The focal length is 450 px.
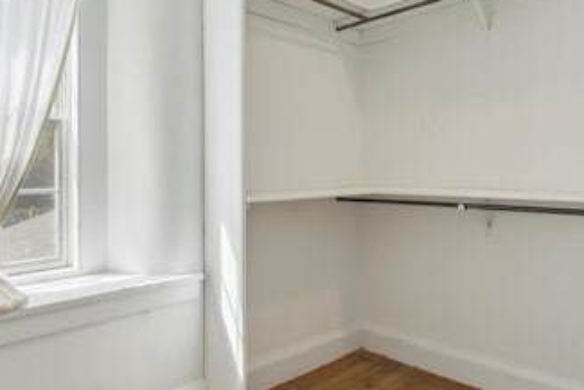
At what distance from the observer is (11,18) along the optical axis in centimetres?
179

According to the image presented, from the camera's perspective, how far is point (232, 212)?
206 centimetres

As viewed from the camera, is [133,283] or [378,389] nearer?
[133,283]

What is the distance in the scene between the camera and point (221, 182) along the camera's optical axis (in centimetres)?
212

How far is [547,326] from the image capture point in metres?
2.34

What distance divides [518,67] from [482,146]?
0.44 m

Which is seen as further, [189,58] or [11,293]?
[189,58]

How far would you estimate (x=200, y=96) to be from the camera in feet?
7.27

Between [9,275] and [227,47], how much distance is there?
1406 mm

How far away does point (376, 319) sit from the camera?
3054mm

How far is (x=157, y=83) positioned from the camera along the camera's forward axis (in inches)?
82.7

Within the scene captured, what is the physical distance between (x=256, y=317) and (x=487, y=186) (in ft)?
4.79

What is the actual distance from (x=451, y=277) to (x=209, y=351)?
1424 millimetres

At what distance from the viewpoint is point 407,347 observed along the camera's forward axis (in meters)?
2.86

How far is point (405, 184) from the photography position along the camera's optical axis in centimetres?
282

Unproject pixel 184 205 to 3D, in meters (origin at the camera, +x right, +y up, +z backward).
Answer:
(-0.52, -0.05, -2.19)

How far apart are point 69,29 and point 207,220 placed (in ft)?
3.49

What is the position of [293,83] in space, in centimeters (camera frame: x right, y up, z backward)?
(1, 66, -264)

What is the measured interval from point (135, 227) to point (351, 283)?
1.53 m

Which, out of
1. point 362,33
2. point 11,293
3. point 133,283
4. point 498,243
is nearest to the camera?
point 11,293

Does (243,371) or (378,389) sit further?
(378,389)

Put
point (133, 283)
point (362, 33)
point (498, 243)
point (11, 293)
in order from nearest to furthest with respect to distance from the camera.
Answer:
1. point (11, 293)
2. point (133, 283)
3. point (498, 243)
4. point (362, 33)

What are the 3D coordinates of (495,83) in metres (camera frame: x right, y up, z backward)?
(1.09, 0.60, -2.42)
